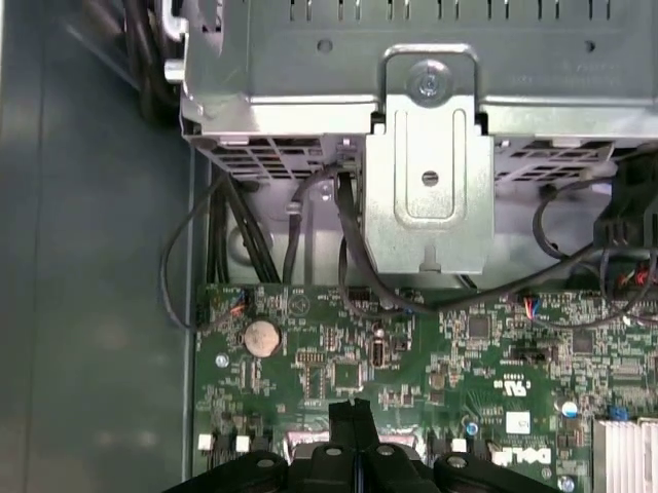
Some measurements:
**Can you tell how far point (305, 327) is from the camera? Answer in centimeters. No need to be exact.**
23 cm

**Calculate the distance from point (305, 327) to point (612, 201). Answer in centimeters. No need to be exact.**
16 cm

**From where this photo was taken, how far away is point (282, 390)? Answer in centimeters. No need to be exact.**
23 cm

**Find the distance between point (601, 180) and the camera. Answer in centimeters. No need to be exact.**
21 cm

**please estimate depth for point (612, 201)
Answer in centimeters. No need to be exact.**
18 cm

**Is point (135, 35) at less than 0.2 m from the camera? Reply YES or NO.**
YES

